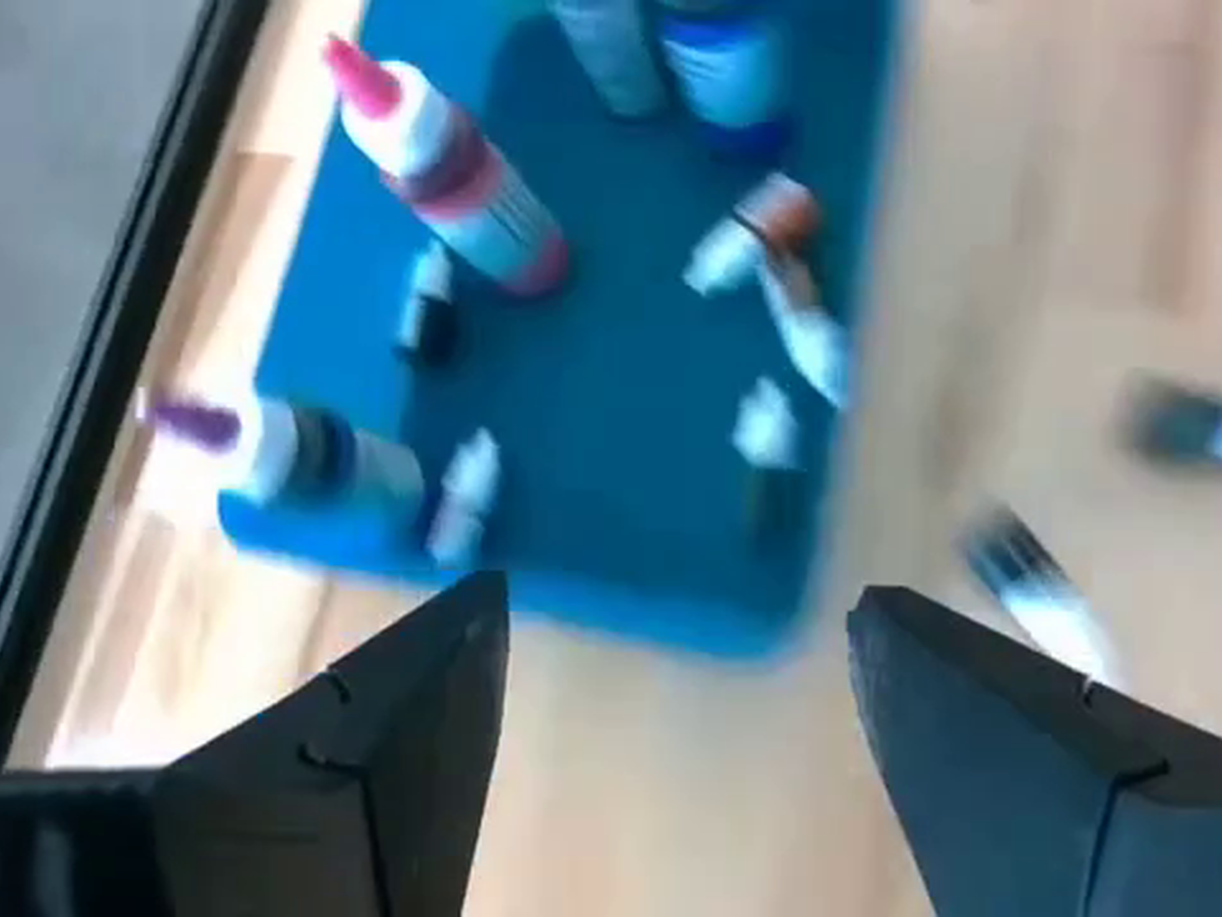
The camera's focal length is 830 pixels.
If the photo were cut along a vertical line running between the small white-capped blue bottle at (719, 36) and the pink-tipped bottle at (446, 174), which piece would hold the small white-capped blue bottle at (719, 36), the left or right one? right
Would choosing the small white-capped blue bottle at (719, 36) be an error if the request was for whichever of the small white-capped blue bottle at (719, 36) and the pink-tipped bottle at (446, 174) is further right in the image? no
